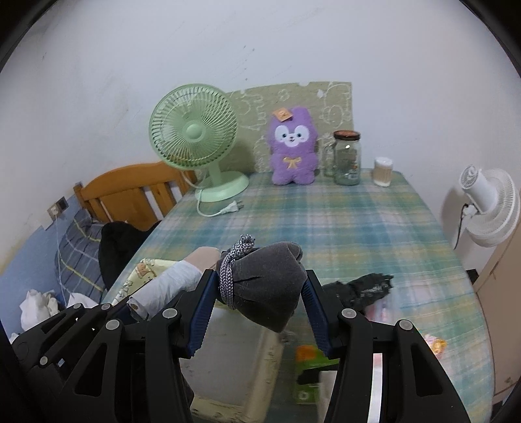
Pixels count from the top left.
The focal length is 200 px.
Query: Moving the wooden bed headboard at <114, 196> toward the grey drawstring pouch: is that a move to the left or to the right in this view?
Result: Right.
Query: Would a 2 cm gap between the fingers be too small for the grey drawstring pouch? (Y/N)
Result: Y.
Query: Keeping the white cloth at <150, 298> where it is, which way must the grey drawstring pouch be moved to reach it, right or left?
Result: Left.
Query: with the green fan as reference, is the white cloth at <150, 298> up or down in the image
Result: Down.
